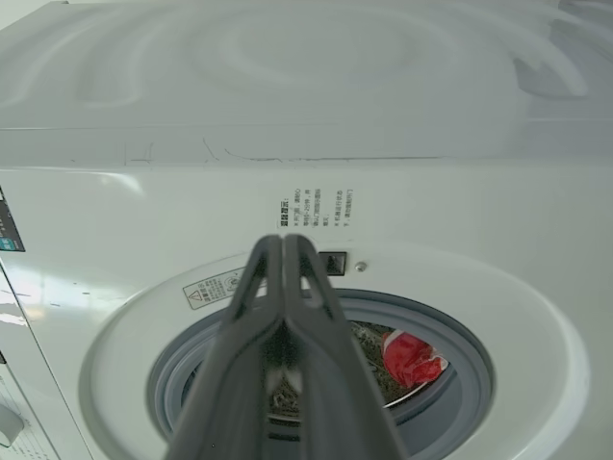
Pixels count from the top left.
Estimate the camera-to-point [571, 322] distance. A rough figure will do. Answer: 39 centimetres
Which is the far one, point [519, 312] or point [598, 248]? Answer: Point [519, 312]
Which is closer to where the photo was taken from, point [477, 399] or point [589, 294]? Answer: Point [589, 294]
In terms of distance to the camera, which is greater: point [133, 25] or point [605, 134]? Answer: Point [133, 25]
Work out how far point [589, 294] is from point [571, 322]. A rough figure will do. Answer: 3 centimetres
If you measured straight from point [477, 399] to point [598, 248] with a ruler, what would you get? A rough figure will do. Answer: 21 centimetres
